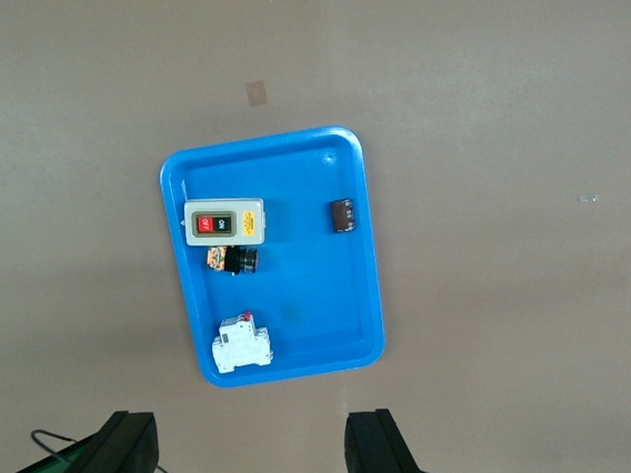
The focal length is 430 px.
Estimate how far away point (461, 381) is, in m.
0.649
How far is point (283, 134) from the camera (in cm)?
55.3
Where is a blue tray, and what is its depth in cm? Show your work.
Position in the image: (313, 289)
Endpoints: (256, 139), (294, 377)
Span in pixels = sqrt((294 - 256)^2 + (377 - 139)^2) = 241 px
Real span ≈ 33.0 cm
Depth = focal length * real span / span in pixels = 430 * 33.0 / 241 = 58.9 cm
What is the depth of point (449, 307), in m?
0.623
